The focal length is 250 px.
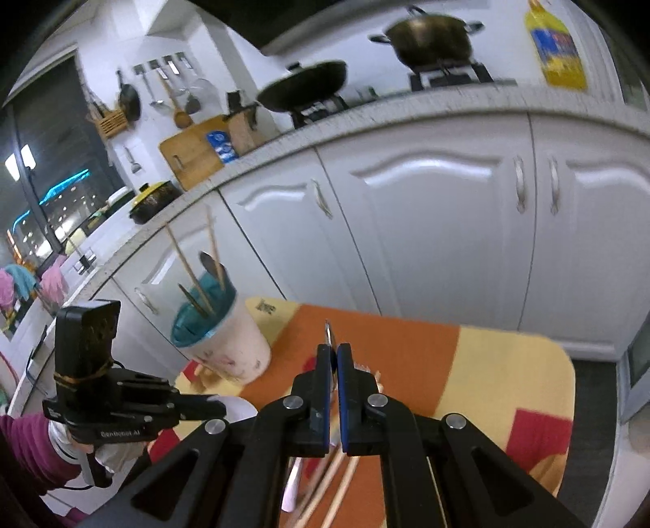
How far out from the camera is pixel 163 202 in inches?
34.35

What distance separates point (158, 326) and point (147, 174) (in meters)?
0.865

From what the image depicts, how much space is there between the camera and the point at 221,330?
0.913 ft

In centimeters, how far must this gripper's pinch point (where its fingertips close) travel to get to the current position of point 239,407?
12.1

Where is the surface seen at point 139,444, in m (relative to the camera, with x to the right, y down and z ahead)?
(-0.135, 0.112, 0.115)

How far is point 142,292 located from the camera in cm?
61.0

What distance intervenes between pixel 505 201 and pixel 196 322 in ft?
1.882

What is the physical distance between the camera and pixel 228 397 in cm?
19.6

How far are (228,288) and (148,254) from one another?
1.759ft

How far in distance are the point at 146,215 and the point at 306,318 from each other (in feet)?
3.058

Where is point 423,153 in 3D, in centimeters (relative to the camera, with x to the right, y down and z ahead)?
(17.9, -25.0, 39.2)

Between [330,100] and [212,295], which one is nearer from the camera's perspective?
[212,295]

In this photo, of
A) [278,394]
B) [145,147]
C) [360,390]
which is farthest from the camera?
[145,147]

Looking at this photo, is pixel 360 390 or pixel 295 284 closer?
pixel 360 390

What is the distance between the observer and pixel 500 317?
1.794 feet

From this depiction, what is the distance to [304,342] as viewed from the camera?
364mm

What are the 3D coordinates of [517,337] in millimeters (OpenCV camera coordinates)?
(220, 57, 225)

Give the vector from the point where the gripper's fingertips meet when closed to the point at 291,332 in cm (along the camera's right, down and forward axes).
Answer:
(-5.8, 3.4, 26.4)

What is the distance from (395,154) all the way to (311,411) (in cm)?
47.8

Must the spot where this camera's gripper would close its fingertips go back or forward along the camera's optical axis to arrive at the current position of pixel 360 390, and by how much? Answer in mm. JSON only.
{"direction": "back", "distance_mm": 41}

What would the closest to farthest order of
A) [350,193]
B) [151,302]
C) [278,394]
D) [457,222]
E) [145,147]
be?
[278,394]
[457,222]
[350,193]
[151,302]
[145,147]

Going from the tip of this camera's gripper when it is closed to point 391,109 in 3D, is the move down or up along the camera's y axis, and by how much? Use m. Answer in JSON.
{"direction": "up", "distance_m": 0.342}

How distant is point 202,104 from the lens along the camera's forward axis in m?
0.877

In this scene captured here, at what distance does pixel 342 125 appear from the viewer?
1.329 ft

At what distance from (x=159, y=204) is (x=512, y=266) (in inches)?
48.92

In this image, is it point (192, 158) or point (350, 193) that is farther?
point (192, 158)

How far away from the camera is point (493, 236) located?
0.424 metres
